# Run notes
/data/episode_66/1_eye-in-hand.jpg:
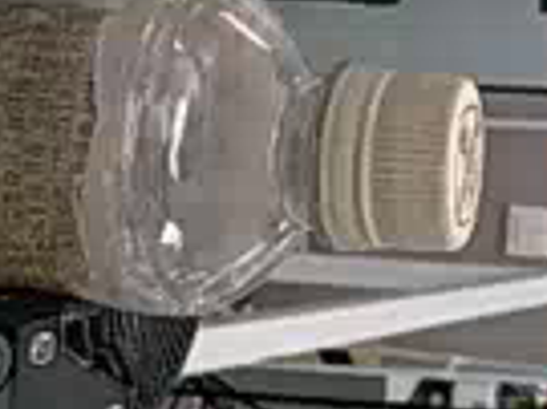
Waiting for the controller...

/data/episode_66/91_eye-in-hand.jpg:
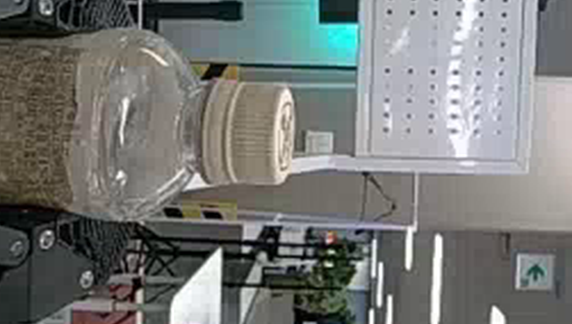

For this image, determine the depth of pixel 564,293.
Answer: 2.89m.
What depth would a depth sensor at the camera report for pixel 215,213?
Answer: 2.23m.
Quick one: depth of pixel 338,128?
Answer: 2.16m.
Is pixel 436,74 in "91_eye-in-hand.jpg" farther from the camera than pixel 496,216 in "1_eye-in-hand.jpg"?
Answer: No.
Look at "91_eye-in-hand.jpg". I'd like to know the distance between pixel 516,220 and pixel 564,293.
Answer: 1.14m.
